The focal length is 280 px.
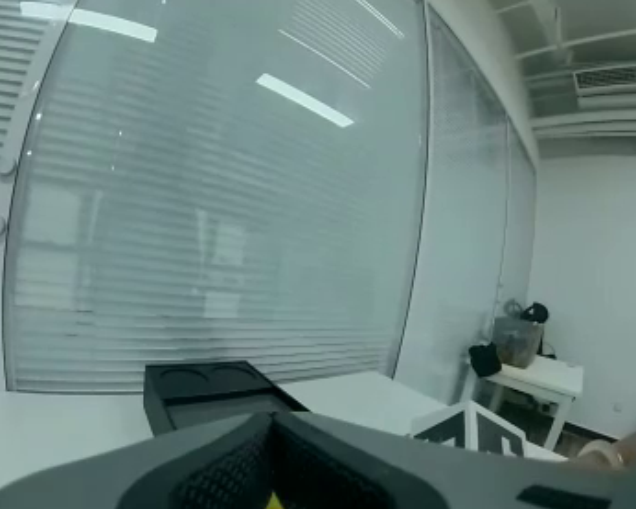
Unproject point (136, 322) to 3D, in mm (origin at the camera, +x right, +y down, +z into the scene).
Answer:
(-317, 118, 413)

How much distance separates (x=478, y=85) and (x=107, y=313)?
200.5 cm

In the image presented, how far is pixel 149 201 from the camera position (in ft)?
1.407

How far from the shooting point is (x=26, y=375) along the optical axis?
0.277m

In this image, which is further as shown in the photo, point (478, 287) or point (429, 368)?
point (478, 287)

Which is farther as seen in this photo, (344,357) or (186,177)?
(344,357)

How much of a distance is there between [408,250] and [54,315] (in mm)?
955

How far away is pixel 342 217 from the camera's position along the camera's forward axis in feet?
2.383

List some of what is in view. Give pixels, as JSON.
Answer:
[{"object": "small table", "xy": [535, 377]}]

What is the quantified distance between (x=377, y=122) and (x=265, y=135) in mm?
403

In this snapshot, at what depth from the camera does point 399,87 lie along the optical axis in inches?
35.49

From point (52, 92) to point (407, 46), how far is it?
1142mm

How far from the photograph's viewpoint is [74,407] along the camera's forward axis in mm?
289

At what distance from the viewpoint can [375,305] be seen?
32.68 inches

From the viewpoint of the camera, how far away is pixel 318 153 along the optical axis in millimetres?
671

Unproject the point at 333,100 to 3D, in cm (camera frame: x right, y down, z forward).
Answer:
(5.1, -40.8, 70.3)

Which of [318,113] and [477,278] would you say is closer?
[318,113]

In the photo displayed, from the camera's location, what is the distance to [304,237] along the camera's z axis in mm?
648
